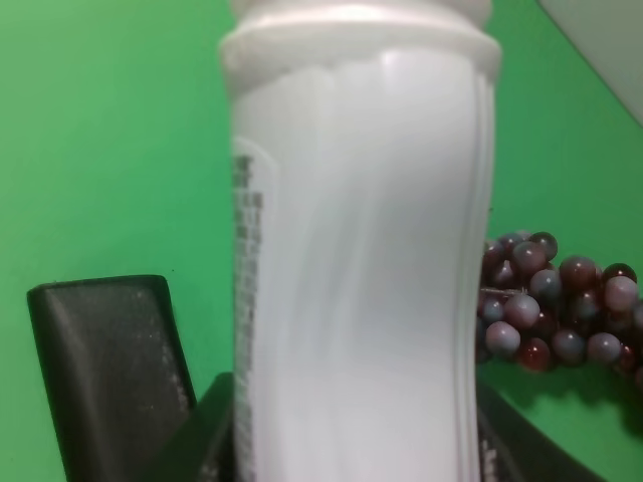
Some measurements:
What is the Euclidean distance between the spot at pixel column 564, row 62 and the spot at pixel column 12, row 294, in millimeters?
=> 416
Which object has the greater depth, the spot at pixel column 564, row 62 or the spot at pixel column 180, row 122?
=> spot at pixel column 564, row 62
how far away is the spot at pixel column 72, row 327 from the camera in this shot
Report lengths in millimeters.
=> 311
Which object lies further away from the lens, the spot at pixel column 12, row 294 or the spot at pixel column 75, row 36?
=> spot at pixel column 75, row 36
